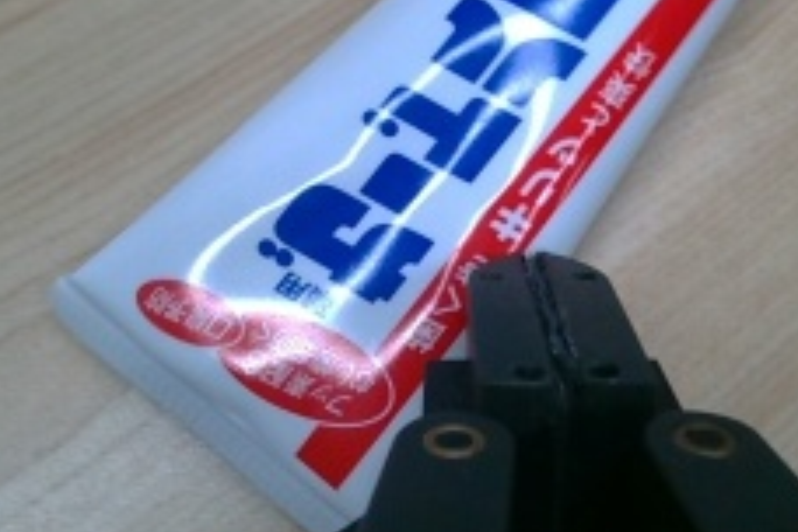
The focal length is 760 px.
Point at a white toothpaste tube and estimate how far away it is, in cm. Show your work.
Position in the image: (432, 159)
Opposite edges: (362, 22), (593, 215)
Size in pixels = sqrt((593 - 362)^2 + (215 - 22)^2) = 301 px
Real size ≈ 5.2 cm
Distance = focal length * real size / size in pixels = 760 * 5.2 / 301 = 13.1 cm
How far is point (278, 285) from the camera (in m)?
0.113
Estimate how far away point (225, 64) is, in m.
0.133
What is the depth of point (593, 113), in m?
0.128
